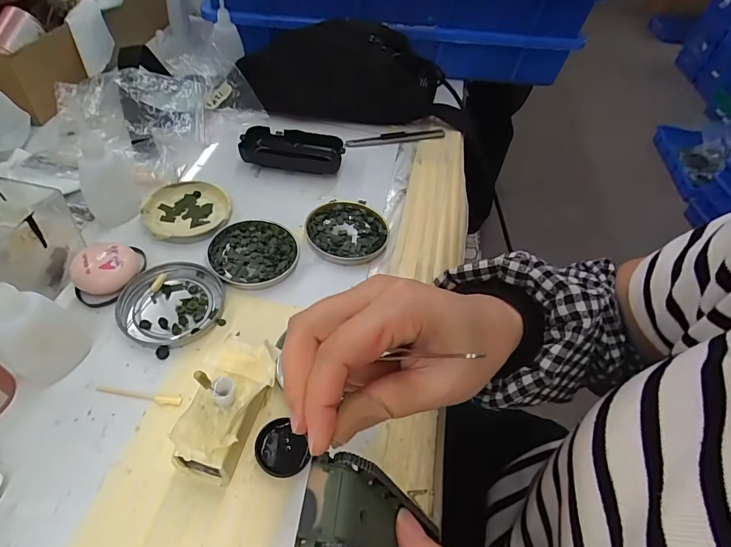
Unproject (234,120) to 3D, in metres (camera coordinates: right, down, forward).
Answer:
(-0.165, -0.191, 0.515)

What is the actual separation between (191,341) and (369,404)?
18.0 cm

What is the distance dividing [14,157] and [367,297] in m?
0.44

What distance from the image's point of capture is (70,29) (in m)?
0.47

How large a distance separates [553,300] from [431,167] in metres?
0.29

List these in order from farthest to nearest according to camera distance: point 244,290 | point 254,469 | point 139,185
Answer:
point 139,185 → point 244,290 → point 254,469

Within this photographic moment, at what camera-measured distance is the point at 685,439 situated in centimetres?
19.5

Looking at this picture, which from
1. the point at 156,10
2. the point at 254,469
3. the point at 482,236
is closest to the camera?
the point at 254,469

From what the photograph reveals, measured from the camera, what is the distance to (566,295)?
236 mm

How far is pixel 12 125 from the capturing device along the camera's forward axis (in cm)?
41.2

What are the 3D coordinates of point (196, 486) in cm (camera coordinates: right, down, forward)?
(-10.4, 13.0, 24.8)

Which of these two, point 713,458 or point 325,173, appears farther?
point 325,173

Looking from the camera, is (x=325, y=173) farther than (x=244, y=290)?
Yes

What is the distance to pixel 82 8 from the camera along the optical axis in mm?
485

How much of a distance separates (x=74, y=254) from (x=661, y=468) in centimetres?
41.0

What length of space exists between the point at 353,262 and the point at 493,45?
457mm

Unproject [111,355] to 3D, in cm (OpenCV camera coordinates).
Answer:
(-18.6, 6.0, 29.5)

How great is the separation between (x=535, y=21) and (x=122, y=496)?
28.23 inches

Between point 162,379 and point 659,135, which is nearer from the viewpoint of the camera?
point 162,379

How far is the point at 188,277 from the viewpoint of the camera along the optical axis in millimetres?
349

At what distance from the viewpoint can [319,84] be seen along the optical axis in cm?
55.0

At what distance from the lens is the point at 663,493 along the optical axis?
0.617ft

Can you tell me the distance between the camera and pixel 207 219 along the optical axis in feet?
1.30
